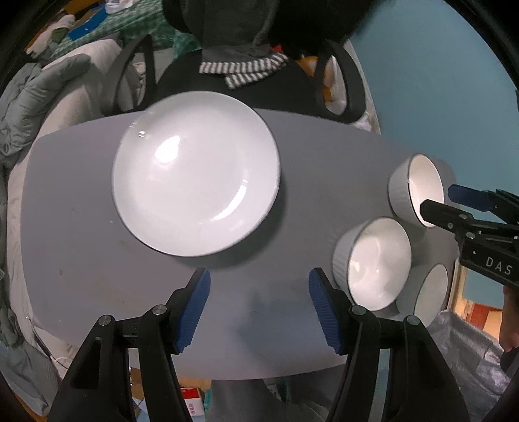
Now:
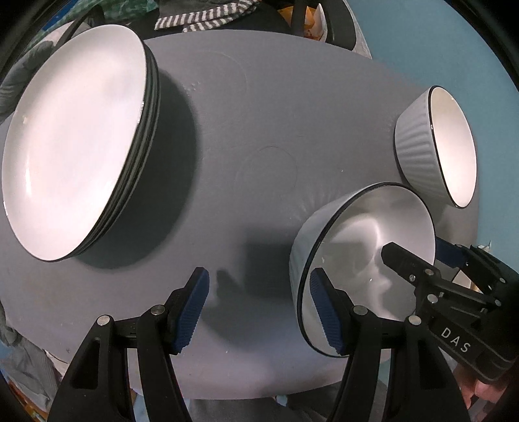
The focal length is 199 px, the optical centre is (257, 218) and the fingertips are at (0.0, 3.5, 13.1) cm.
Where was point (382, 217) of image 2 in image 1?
[382, 238]
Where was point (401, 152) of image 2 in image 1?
[392, 197]
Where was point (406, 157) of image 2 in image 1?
[395, 200]
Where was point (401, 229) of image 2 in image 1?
[392, 247]
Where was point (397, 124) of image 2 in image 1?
[390, 179]
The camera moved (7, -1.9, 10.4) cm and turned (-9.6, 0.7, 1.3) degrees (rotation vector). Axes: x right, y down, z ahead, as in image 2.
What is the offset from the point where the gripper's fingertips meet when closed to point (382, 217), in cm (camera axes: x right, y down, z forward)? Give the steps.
In image 1: (382, 238)
Lens distortion: too large to triangulate
Depth ≈ 12.4 cm
Right of the camera ≈ 9.1 cm
Down from the camera ≈ -0.1 cm
From the fingertips = (right, down, depth) − fingertips = (9.1, -0.1, 12.4) − (0.0, 3.5, 13.1) = (9.1, -3.6, -0.7) cm
Would closing now pinch that exact spot? no
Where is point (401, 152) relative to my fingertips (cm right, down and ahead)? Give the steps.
In image 1: (392, 197)
Lens distortion: too large to triangulate
Depth ≈ 12.7 cm
Right of the camera ≈ 12.0 cm
Down from the camera ≈ -5.5 cm
From the fingertips = (right, down, depth) − fingertips = (12.0, -5.5, 12.7) − (0.0, 3.5, 13.1) = (12.0, -9.0, -0.4) cm
Would closing now pinch that exact spot? no
